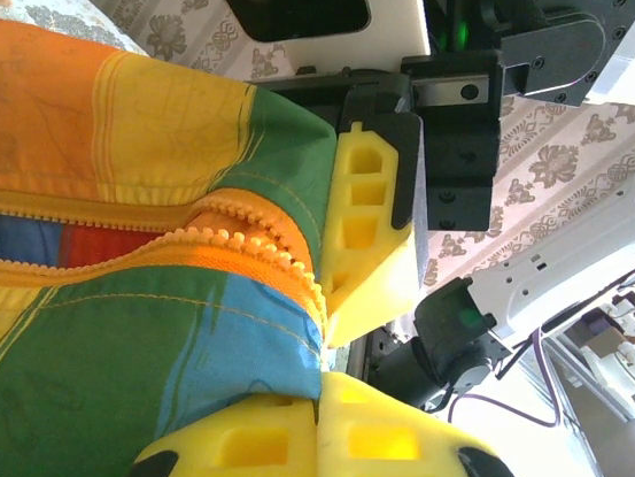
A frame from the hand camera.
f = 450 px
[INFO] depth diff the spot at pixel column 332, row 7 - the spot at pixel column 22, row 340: 45 millimeters
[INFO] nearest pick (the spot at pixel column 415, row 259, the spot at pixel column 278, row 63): the spot at pixel column 415, row 259
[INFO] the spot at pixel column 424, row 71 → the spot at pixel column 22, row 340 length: 142 millimeters
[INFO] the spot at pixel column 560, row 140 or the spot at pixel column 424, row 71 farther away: the spot at pixel column 560, row 140
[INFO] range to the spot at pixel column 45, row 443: 71 millimeters
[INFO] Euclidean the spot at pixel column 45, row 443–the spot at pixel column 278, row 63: 667 millimeters
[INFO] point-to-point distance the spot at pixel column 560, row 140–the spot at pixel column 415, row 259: 636 millimeters
